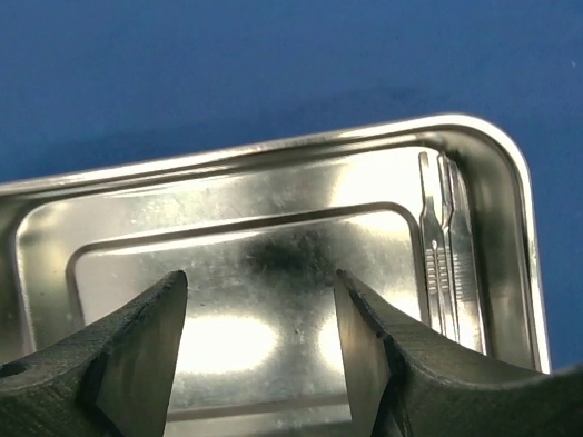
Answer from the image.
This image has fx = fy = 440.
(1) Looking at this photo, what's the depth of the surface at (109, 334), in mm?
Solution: 91 mm
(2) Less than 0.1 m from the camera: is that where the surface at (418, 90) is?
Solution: No
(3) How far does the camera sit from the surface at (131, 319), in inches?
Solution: 3.9 in
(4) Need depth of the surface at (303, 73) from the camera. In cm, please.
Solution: 19.9 cm
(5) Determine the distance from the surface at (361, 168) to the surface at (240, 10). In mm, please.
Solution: 92 mm
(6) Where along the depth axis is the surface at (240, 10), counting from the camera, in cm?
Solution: 19.7 cm
